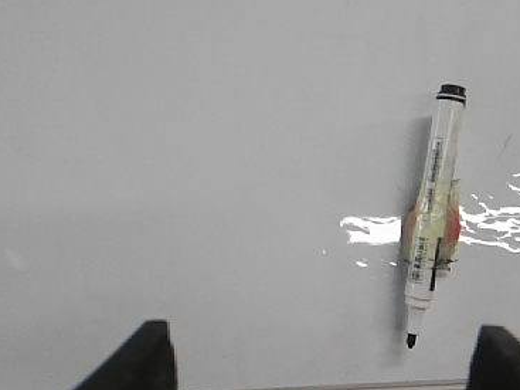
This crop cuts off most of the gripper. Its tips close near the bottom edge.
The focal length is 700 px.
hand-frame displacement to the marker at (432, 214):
0.058m to the right, 0.072m down and 0.227m forward
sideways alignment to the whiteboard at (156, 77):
0.087m to the left
